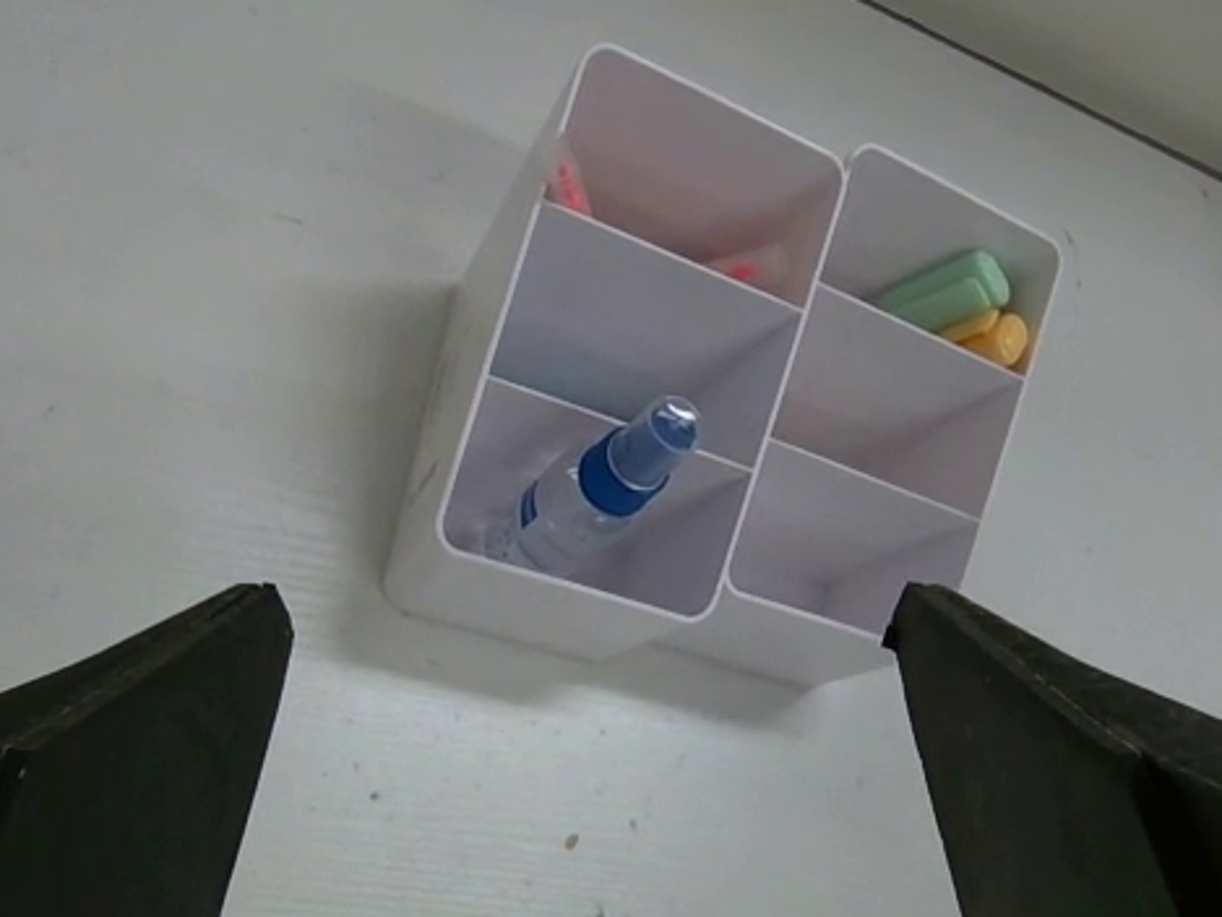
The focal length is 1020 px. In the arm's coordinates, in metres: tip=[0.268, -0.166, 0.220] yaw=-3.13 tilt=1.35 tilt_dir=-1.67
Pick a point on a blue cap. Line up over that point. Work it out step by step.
Blue cap: at (626, 467)
Where the gripper would land: (320, 798)
Gap right in the picture ≈ 0.052 m
Gap up in the picture ≈ 0.075 m
Picture right, in the arm's axes = (cos(yaw), sin(yaw)) = (cos(-3.13), sin(-3.13)) = (-1.000, -0.012)
Picture up, in the arm's axes = (-sin(yaw), cos(yaw)) = (0.012, -1.000)
Move = gap right · picture right + gap up · picture up = 0.052 · (-1.000, -0.012) + 0.075 · (0.012, -1.000) = (-0.051, -0.076) m
Target = tip + move = (0.268, -0.166) + (-0.051, -0.076) = (0.217, -0.242) m
Length of the move = √((-0.051)² + (-0.076)²) = 0.092 m
Lined up to begin with (within 0.02 m)? 0.092 ≥ 0.02, so no
